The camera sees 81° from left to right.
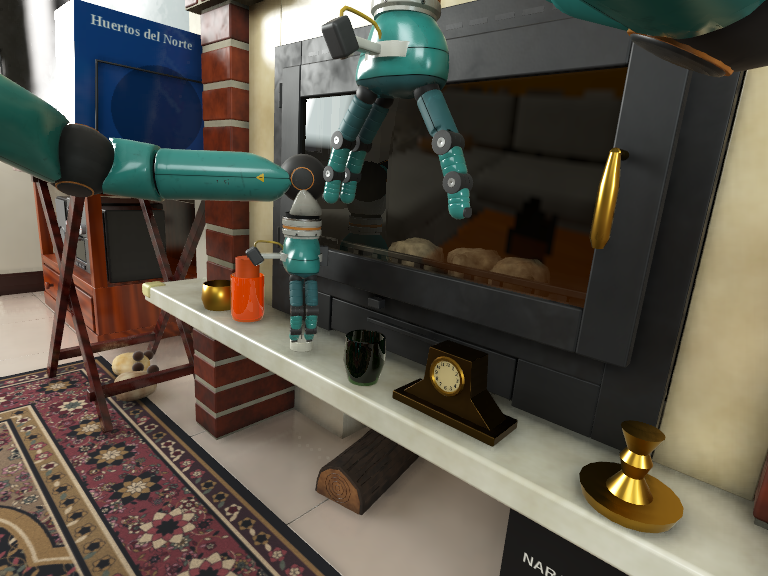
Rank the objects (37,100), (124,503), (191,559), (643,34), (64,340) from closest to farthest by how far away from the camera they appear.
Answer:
(643,34), (37,100), (191,559), (124,503), (64,340)

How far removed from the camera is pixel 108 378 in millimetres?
1379

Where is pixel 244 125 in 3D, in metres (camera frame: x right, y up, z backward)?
(-0.287, 0.335, -0.922)

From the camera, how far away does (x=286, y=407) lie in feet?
4.138

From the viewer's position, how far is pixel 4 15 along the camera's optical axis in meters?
1.823

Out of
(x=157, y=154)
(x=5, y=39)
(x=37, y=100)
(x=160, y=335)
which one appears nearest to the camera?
(x=37, y=100)

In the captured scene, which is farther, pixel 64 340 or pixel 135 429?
pixel 64 340

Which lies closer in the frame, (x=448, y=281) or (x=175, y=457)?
(x=448, y=281)

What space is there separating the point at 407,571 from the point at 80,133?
2.763 feet

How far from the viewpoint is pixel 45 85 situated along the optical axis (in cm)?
182.9

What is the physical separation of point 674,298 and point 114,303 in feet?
5.506

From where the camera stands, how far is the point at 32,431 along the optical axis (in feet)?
3.575

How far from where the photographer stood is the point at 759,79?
1.292ft

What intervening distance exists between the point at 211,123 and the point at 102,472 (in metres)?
0.786

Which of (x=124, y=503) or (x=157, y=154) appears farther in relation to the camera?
(x=124, y=503)

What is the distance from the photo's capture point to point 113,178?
0.598m

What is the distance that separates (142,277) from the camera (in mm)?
1667

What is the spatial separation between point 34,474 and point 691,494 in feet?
3.844

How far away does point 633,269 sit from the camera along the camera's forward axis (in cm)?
44.7

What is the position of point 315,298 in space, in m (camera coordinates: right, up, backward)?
(-0.103, -0.016, -0.673)

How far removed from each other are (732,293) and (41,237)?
239.5cm

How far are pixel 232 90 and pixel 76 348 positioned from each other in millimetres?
959

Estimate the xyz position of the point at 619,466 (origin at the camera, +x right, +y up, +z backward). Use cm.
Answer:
(24.2, -18.3, -46.0)
